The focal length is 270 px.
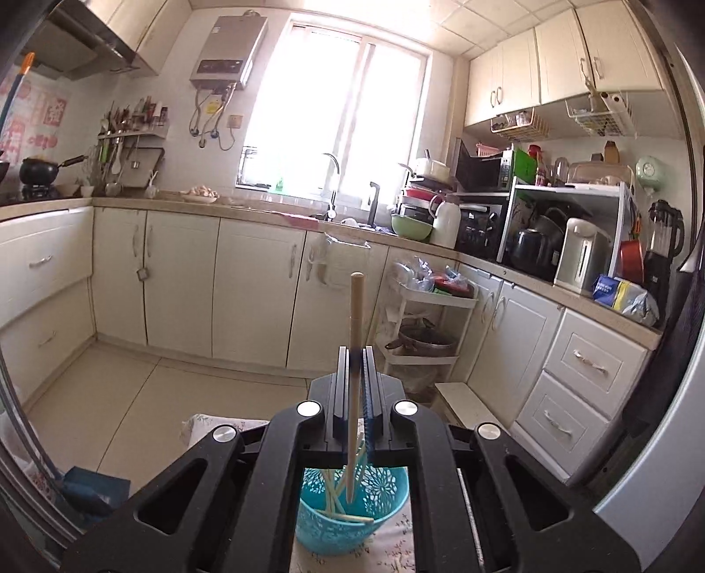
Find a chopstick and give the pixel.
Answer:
(355, 318)

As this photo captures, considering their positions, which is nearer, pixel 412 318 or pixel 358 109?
pixel 412 318

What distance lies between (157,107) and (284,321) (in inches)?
61.19

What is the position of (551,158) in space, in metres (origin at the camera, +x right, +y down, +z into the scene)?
(1.210, -0.775, 1.165)

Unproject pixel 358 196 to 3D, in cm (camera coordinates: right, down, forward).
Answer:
(5.3, -58.6, 170.6)

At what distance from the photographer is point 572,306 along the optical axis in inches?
24.95

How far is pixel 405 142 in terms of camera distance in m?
1.674

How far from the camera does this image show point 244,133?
4.485ft

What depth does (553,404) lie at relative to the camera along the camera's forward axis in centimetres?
63.1

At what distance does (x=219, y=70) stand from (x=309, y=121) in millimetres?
691

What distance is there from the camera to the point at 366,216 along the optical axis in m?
1.671

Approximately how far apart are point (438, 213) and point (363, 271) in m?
0.559

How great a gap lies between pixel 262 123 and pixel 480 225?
1.444 meters

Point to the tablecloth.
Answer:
[206, 426]

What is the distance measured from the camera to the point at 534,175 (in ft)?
3.725

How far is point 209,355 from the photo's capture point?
1.164m

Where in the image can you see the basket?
[352,525]

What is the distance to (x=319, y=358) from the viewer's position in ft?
4.209

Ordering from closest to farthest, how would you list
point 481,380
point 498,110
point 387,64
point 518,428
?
point 518,428
point 481,380
point 498,110
point 387,64

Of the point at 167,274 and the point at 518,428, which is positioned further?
the point at 167,274
